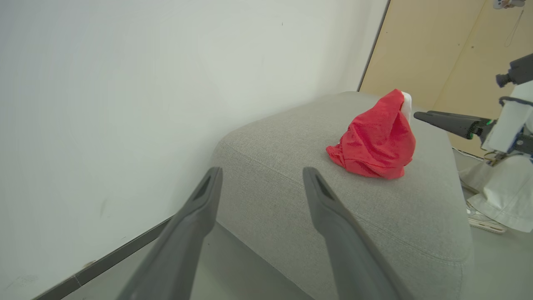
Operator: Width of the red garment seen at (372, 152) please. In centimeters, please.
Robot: About 13 centimeters
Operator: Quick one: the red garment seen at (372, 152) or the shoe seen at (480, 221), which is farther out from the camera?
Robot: The shoe
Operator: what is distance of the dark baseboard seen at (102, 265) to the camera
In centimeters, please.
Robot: About 46 centimeters
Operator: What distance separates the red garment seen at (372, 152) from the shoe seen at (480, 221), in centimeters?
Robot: About 88 centimeters
